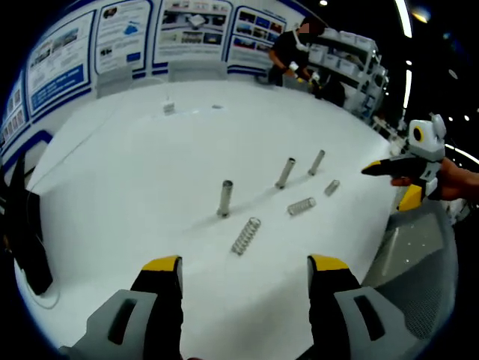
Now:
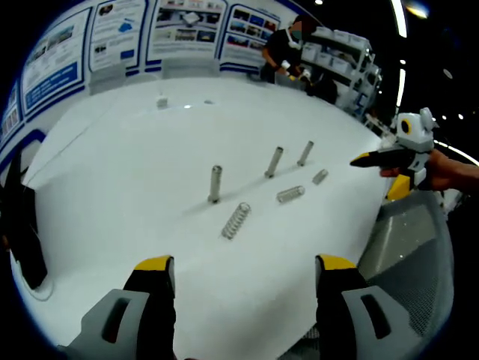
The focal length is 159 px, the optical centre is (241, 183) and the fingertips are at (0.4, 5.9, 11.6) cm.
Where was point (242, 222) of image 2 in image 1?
[252, 237]
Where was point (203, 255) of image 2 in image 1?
[212, 271]
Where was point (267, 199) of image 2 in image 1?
[278, 212]
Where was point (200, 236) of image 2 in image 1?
[209, 252]
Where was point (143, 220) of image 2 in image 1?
[150, 232]
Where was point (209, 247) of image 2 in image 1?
[219, 262]
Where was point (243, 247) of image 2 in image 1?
[253, 263]
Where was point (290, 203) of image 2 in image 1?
[300, 216]
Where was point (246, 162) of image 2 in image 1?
[256, 172]
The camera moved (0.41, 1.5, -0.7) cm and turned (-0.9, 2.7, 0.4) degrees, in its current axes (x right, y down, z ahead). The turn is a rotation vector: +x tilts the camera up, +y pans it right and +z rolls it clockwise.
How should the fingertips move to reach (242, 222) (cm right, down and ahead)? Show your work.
Same point in image 1: (252, 237)
Lens distortion: too large to triangulate
Depth ≈ 20.4 cm
Right of the camera = (x − centre x) × depth / focal length = (242 − 241) × 20.4 / 159 = 0.1 cm
Down from the camera = (y − centre y) × depth / focal length = (222 − 183) × 20.4 / 159 = 5.0 cm
Offset = (right, down, depth) − fingertips = (0.1, 5.0, 20.4) − (0.4, 5.9, 11.6) = (-0.3, -0.9, 8.8) cm
Would closing now pinch that exact spot? no
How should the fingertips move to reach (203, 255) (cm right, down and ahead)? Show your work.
Same point in image 1: (212, 271)
Lens distortion: too large to triangulate
Depth ≈ 16.2 cm
Right of the camera ≈ -4.3 cm
Down from the camera ≈ 8.0 cm
Offset = (right, down, depth) − fingertips = (-4.3, 8.0, 16.2) − (0.4, 5.9, 11.6) = (-4.7, 2.1, 4.6) cm
Would closing now pinch that exact spot? no
